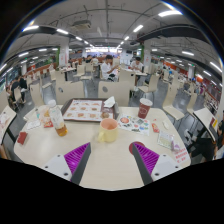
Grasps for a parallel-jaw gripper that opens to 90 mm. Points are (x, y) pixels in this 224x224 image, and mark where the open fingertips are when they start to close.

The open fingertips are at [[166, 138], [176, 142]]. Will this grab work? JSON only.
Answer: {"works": false, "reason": "finger_hits_object"}

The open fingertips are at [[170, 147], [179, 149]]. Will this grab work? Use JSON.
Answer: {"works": true}

